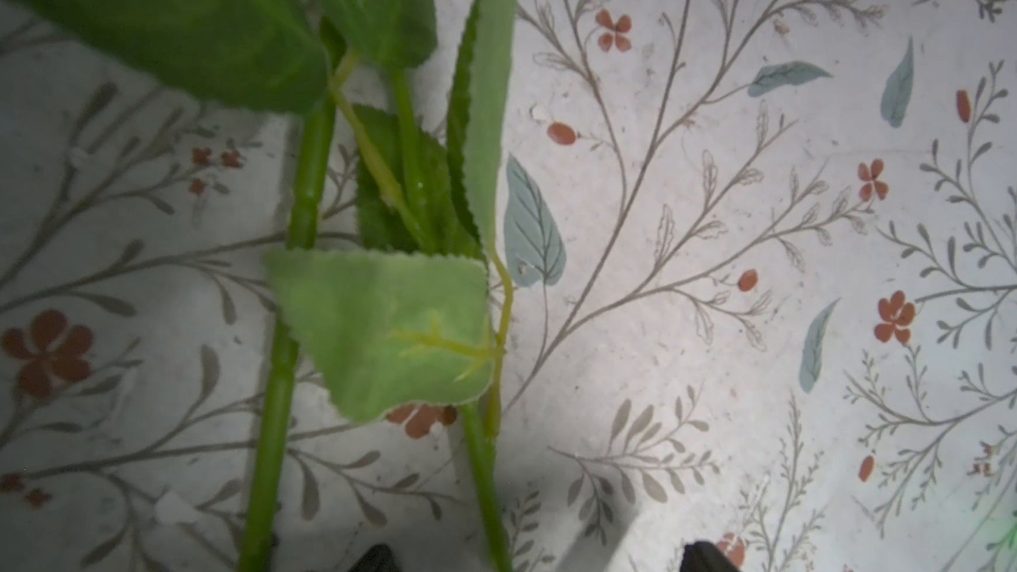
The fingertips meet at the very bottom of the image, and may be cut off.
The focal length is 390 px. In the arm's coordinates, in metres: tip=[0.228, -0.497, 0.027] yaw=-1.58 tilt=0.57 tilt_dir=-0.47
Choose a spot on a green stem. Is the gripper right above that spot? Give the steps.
Green stem: at (497, 537)
Spot straight below the gripper: (525, 541)
Gap right in the picture: about -0.008 m
Gap up in the picture: about 0.002 m
Picture right, in the arm's axes = (cos(yaw), sin(yaw)) = (cos(-1.58), sin(-1.58)) = (-0.009, -1.000)
Picture up, in the arm's axes = (-sin(yaw), cos(yaw)) = (1.000, -0.009)
Move = gap right * picture right + gap up * picture up = -0.008 * (-0.009, -1.000) + 0.002 * (1.000, -0.009) = (0.002, 0.008) m
Goal = tip + move = (0.228, -0.497) + (0.002, 0.008) = (0.230, -0.489) m
Distance to move = sqrt(0.002^2 + 0.008^2) = 0.008 m
Lined up (within 0.02 m)? 0.008 < 0.02, so yes
